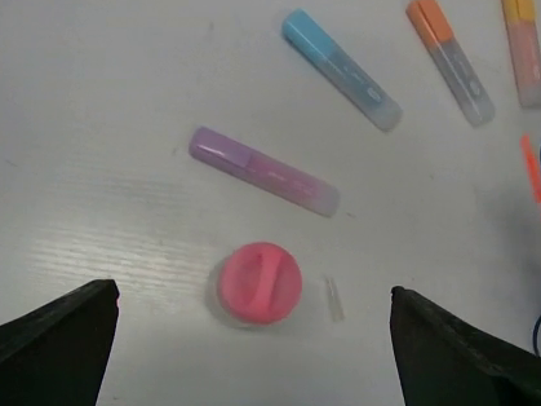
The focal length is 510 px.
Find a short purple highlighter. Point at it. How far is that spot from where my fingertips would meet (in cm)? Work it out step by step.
Where the fingertips would meet: at (250, 295), depth ≈ 14.9 cm
Short purple highlighter: at (233, 157), depth ≈ 37.1 cm
Ahead = object depth − fingertip depth = 37.1 − 14.9 = 22.2 cm
Right of the fingertips ≈ -2.2 cm
Down from the fingertips ≈ -7.6 cm
Straight-line distance = √(ahead² + right² + down²) = √(22.2² + (-2.2)² + (-7.6)²) = 23.6 cm
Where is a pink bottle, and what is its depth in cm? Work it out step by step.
Location: (258, 285)
Edges: (214, 283), (301, 283)
Size in pixels = 301 − 214 = 87 px
Actual size ≈ 4.4 cm
Distance from the camera = focal length × actual size ÷ size in pixels = 510 × 4.4 ÷ 87 = 25.8 cm
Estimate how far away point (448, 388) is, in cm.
9.9
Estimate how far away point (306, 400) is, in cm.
37.1
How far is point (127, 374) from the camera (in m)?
0.354
